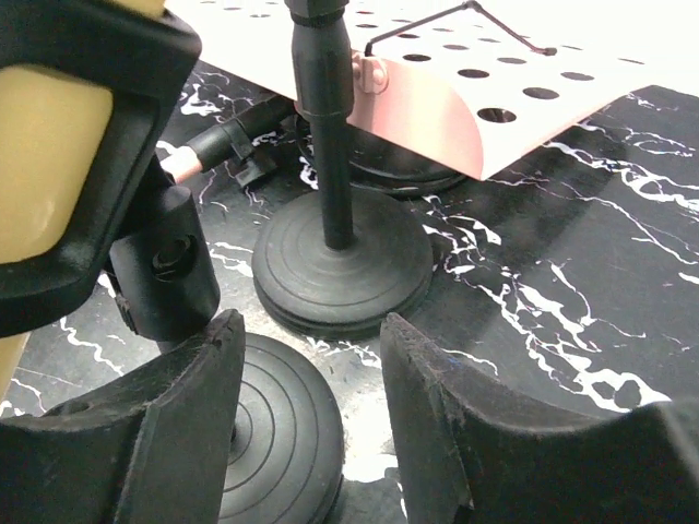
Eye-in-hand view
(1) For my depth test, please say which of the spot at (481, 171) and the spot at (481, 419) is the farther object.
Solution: the spot at (481, 171)
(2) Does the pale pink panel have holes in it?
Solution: Yes, the pale pink panel has rows of round holes.
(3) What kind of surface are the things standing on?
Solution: A black marble-patterned surface with white veins.
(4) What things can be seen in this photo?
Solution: Black stands with round bases, a pink perforated panel, a yellow object in a black frame, and dark gripper fingers.
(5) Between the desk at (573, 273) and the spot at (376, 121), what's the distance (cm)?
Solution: 15.3 cm
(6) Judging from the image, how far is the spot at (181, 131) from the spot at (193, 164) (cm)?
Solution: 9.2 cm
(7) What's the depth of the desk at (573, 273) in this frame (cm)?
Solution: 28.3 cm
